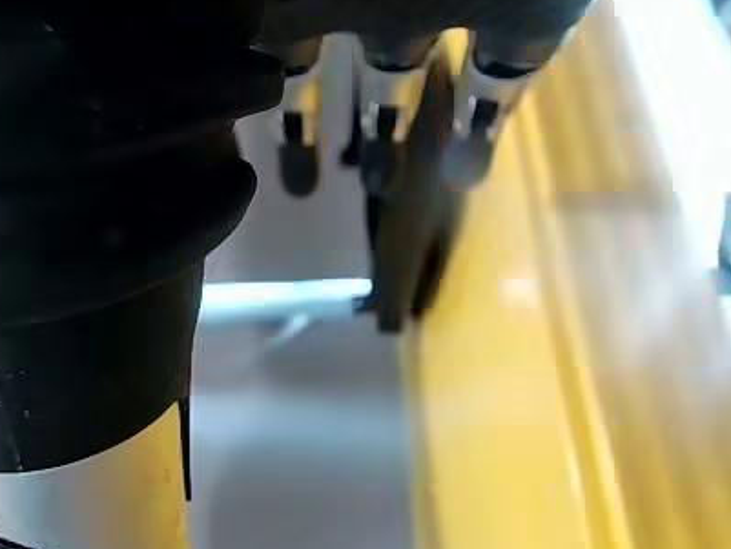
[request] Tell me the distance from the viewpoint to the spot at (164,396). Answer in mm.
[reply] about 78 mm
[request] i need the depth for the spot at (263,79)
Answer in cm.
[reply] about 6.2 cm
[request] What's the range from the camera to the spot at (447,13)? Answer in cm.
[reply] about 8.3 cm
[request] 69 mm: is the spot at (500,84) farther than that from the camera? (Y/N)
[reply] Y
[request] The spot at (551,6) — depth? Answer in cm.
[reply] about 8.5 cm
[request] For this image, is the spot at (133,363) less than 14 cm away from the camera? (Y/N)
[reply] Y
